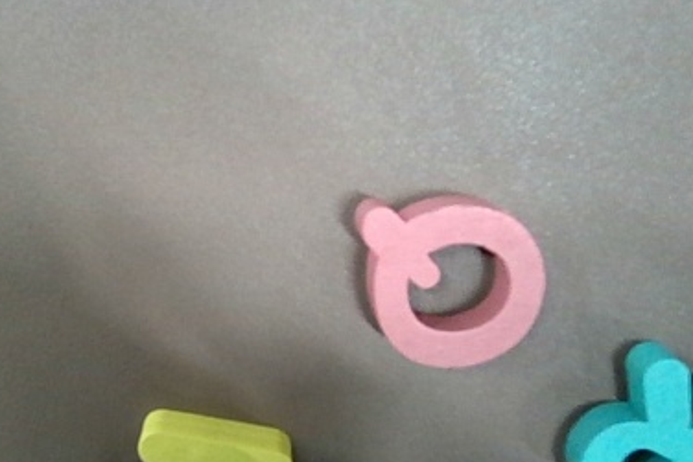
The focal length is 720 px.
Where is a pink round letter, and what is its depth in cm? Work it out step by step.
Position in the image: (404, 238)
Endpoints: (366, 285), (545, 277)
Apparent size = sqrt((545 - 366)^2 + (285 - 277)^2) = 179 px
Physical size: about 3.3 cm
Distance from the camera = focal length * physical size / apparent size = 720 * 3.3 / 179 = 13.3 cm
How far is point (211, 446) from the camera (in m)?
0.142
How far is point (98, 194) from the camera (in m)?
0.134
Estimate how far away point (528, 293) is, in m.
0.132
